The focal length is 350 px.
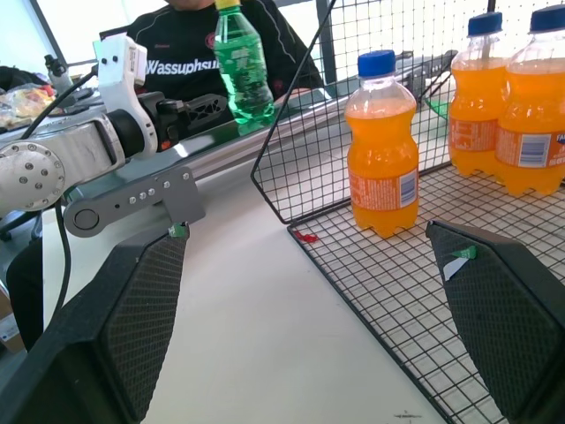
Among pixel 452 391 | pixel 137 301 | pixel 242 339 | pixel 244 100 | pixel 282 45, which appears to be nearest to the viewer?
pixel 137 301

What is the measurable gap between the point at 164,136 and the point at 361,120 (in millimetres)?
221

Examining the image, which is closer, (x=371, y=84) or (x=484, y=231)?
(x=484, y=231)

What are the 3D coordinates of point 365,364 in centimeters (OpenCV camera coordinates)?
(5.6, 9.9, 22.3)

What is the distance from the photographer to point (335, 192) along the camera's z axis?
1.359 feet

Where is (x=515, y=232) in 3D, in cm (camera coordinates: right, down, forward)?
(20.3, 1.9, 29.6)

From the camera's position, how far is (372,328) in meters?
0.243

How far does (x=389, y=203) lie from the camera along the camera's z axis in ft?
0.996

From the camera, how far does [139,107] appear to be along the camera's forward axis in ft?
1.152

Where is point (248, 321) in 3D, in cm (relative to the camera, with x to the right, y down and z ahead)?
(-2.4, 8.8, 27.4)

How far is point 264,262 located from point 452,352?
173 mm

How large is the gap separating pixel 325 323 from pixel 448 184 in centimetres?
22.4

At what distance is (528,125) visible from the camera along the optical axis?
0.302 meters

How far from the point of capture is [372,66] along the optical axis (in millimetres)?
270

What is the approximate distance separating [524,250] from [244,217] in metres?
0.353

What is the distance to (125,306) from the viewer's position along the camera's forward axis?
62 mm

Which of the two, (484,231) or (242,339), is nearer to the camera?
(484,231)

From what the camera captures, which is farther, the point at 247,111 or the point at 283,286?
the point at 247,111

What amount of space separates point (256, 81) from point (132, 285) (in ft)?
1.516

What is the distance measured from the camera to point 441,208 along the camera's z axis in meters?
0.346

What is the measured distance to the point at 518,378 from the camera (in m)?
0.065

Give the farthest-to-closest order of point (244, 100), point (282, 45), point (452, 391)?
point (282, 45) → point (244, 100) → point (452, 391)
